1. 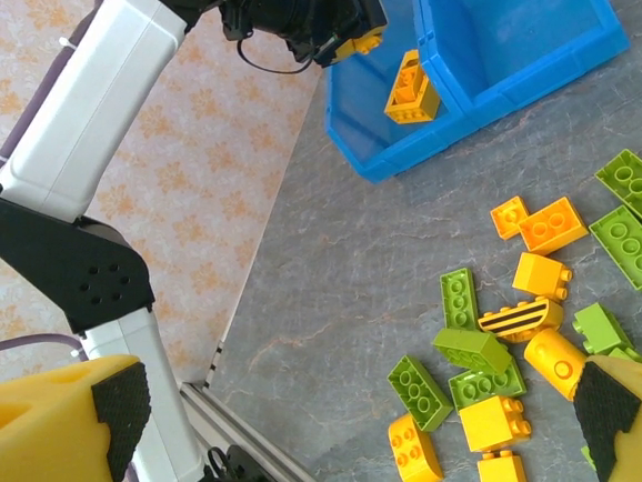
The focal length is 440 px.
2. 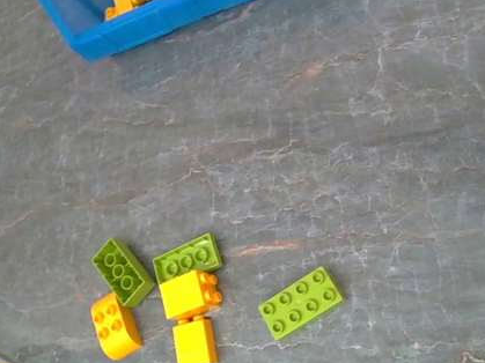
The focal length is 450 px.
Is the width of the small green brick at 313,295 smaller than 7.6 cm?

Yes.

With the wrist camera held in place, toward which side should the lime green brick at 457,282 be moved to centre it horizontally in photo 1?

Left.

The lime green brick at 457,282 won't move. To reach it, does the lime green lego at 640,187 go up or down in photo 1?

Down.

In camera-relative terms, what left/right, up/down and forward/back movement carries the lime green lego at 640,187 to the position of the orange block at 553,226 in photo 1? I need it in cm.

Left: 5.7 cm / down: 3.3 cm / forward: 2.8 cm.

